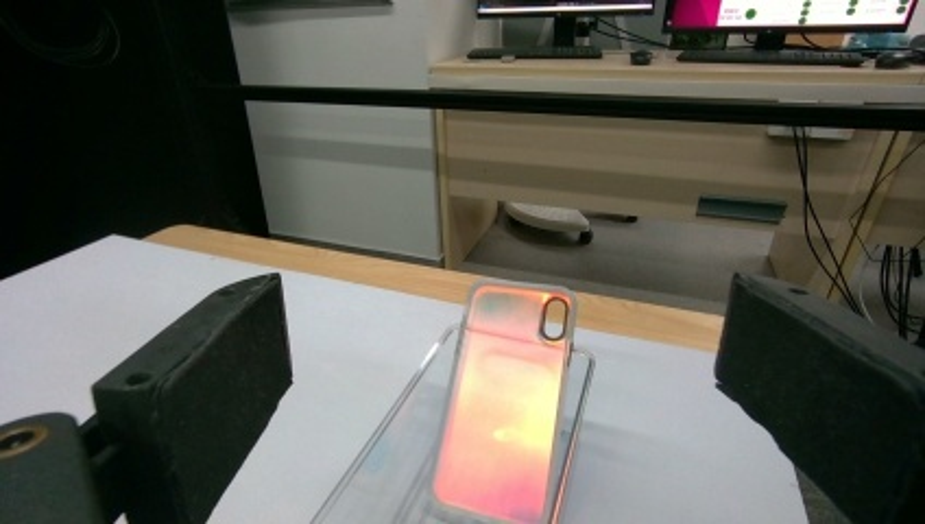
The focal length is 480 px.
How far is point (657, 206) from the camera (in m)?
1.402
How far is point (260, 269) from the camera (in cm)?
57.0
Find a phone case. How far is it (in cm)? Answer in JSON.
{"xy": [491, 472], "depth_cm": 25.7}
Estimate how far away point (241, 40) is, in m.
1.625
